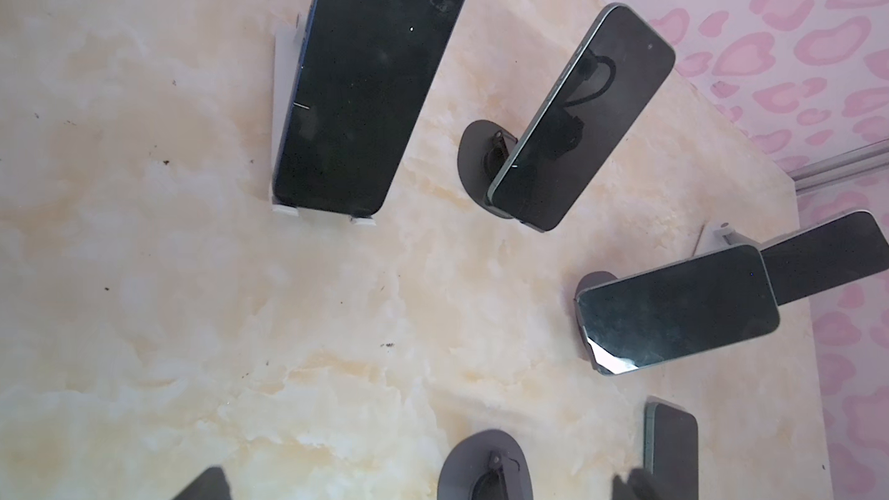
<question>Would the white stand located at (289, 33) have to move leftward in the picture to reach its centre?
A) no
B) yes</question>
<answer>A)</answer>
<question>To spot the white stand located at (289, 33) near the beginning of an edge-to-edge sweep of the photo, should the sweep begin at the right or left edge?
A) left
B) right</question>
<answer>A)</answer>
